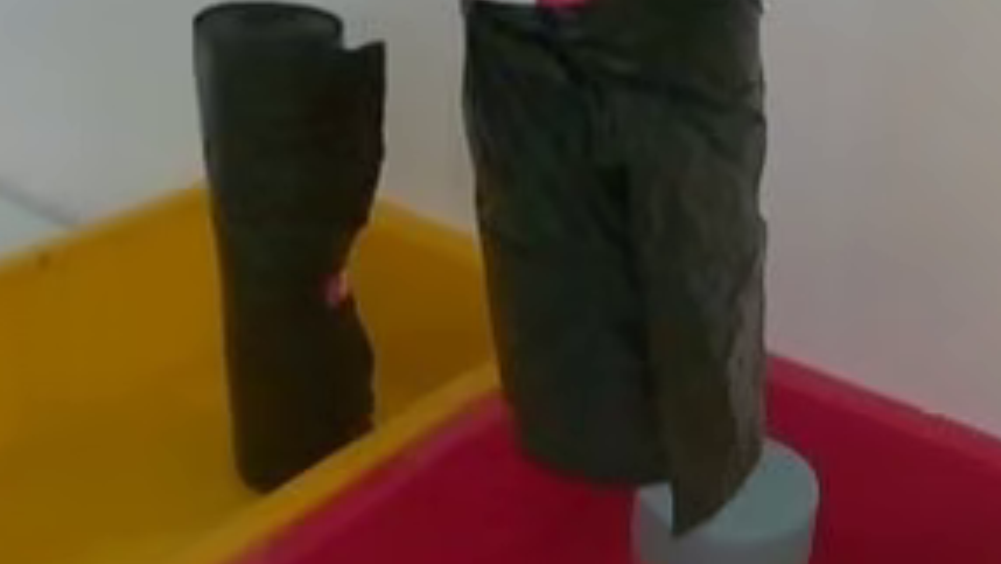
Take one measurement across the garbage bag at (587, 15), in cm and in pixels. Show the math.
True span ≈ 4.5 cm
Edge pixels: (467, 24), (761, 4)
Span in the image = √((761 - 467)² + (24 - 4)²) = 295 px
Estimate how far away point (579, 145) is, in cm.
21.4
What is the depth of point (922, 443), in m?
0.434
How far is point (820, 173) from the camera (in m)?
0.449
